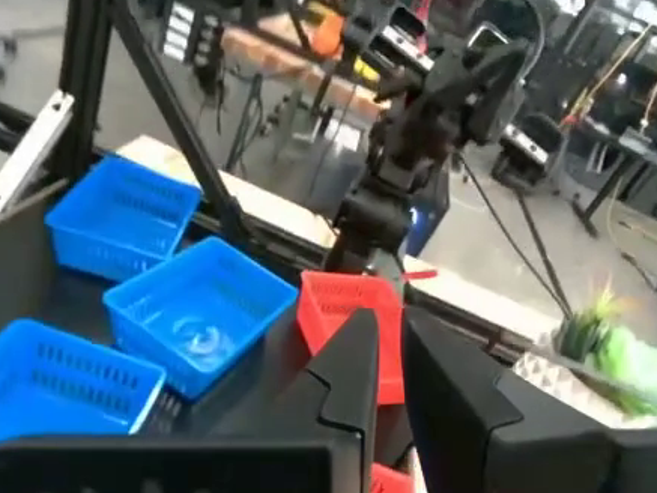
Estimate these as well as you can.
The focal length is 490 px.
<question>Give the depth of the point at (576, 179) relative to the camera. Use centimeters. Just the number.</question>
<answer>385.3</answer>
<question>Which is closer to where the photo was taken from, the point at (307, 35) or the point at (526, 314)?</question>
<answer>point at (526, 314)</answer>
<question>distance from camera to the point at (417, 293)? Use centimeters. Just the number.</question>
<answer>65.5</answer>
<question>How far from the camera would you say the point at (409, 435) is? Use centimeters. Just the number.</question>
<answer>47.3</answer>
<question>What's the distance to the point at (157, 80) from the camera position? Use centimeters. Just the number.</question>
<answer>54.0</answer>
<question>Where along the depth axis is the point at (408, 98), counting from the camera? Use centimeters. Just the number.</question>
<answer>48.7</answer>
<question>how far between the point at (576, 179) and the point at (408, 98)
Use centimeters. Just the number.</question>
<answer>389.5</answer>
